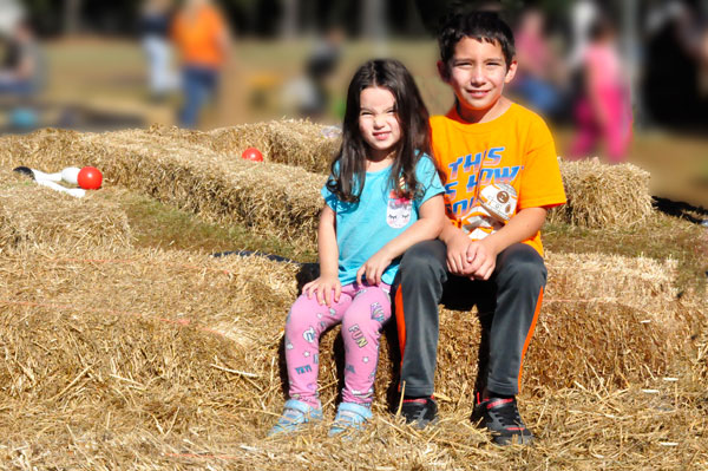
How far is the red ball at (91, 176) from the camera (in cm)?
810.9
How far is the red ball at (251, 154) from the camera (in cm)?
891.4
